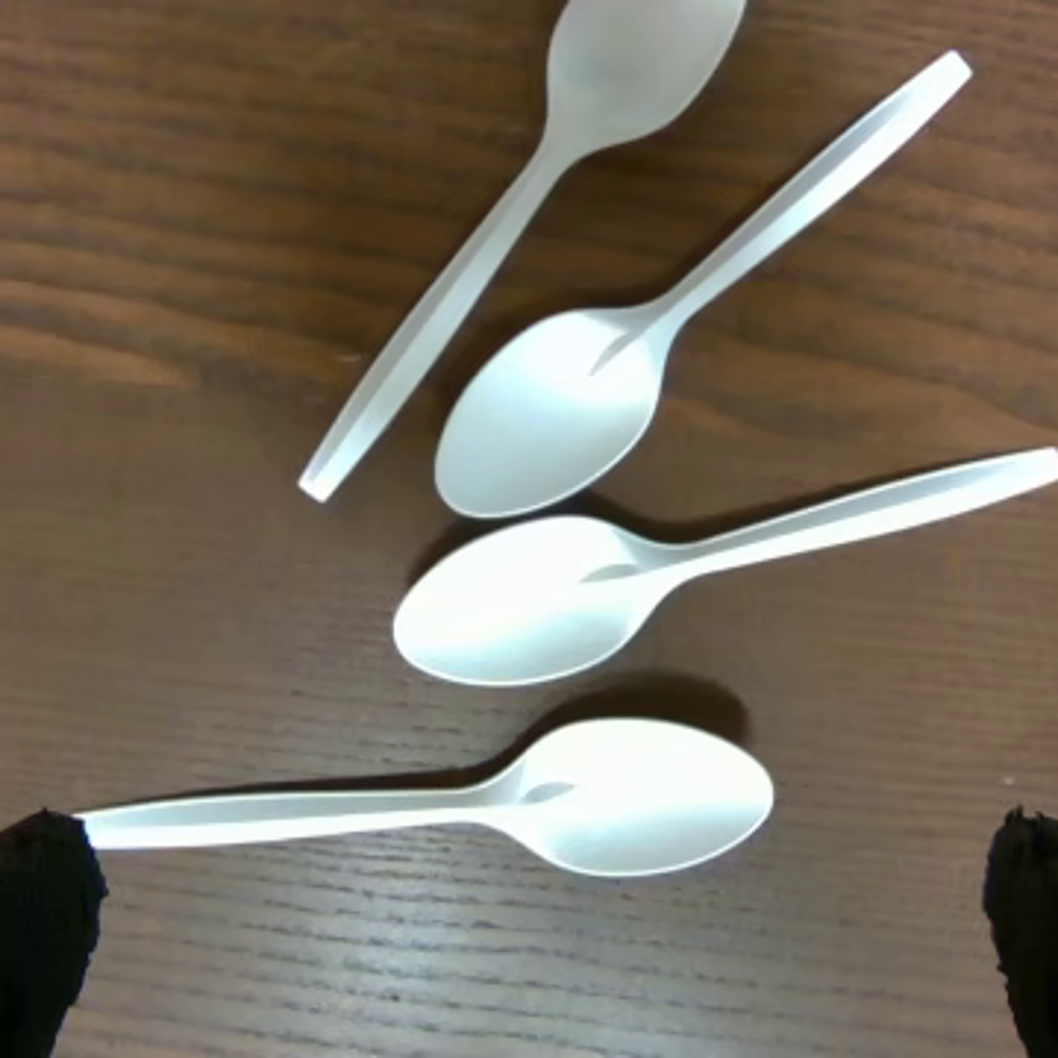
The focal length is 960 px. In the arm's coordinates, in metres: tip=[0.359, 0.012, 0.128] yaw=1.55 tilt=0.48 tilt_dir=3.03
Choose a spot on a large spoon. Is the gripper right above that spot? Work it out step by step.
Large spoon: at (627, 797)
Where the gripper would land: (503, 686)
Error right in the image ≈ 0.029 m
Error up in the image ≈ -0.026 m
Image right, in the arm's axes = (cos(yaw), sin(yaw)) = (cos(1.55), sin(1.55)) = (0.021, 1.000)
Image up, in the arm's axes = (-sin(yaw), cos(yaw)) = (-1.000, 0.021)
Move = error right * image right + error up * image up = 0.029 * (0.021, 1.000) + (-0.026) * (-1.000, 0.021) = (0.027, 0.028) m
New position = tip + move = (0.359, 0.012) + (0.027, 0.028) = (0.386, 0.040) m
Distance to move = sqrt(0.027^2 + 0.028^2) = 0.039 m
Lined up (within 0.02 m)? 0.039 >= 0.02, so no
